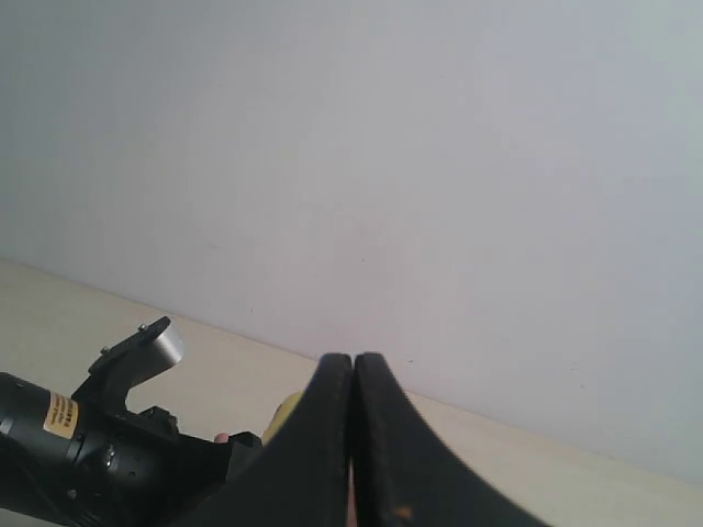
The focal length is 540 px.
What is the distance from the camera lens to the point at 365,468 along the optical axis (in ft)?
0.28

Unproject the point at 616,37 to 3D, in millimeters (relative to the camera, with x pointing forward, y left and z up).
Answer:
(588, -287, 220)

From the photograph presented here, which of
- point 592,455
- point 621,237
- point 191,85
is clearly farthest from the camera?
point 191,85

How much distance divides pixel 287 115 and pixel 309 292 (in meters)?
0.25

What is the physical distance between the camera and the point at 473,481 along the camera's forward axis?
0.07 metres

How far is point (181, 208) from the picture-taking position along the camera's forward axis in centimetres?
81.2

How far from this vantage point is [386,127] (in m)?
0.69

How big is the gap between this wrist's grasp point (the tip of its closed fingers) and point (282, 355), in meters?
0.69

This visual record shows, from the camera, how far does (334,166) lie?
722 millimetres

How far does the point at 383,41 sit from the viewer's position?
2.181ft

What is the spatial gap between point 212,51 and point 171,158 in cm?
16.7

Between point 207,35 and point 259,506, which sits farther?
point 207,35

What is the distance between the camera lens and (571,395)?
69.0 cm

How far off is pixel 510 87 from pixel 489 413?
1.381ft

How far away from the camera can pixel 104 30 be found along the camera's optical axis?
785 mm

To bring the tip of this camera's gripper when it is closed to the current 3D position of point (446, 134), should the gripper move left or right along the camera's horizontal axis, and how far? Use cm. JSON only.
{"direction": "right", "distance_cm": 11.7}

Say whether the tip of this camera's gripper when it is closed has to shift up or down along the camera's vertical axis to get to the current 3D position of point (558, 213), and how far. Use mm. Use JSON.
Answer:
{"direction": "up", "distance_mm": 68}

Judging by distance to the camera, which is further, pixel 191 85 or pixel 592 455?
pixel 191 85

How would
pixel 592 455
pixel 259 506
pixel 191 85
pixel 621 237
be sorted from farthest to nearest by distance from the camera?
pixel 191 85 → pixel 592 455 → pixel 621 237 → pixel 259 506

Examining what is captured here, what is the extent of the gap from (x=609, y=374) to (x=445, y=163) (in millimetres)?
328

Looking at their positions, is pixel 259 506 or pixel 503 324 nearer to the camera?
pixel 259 506

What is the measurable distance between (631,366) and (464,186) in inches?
11.62

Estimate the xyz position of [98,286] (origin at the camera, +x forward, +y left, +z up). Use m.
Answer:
(0.895, 0.413, -0.071)

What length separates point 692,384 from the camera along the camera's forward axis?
0.64 meters

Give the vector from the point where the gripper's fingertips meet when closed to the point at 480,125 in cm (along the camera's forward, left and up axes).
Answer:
(53.2, -15.5, 17.4)

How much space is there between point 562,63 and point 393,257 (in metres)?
0.31

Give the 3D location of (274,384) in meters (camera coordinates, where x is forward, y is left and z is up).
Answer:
(0.710, 0.099, -0.186)
